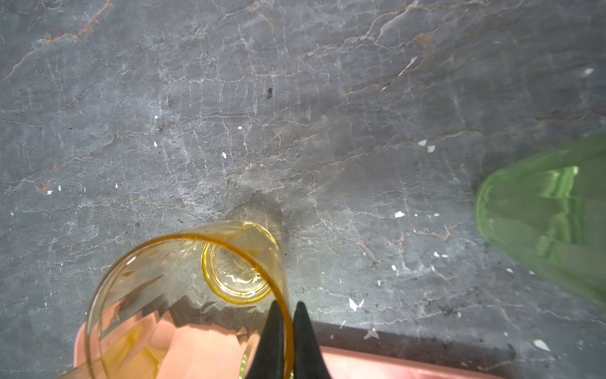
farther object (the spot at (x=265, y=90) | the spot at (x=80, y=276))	the spot at (x=80, y=276)
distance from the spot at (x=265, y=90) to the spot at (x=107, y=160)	174 millimetres
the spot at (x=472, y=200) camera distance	155 millimetres
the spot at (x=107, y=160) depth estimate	214 millimetres
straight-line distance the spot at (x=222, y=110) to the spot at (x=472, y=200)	212 millimetres
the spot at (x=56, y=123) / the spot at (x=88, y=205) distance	93 millimetres
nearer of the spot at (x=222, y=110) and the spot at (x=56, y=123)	the spot at (x=222, y=110)
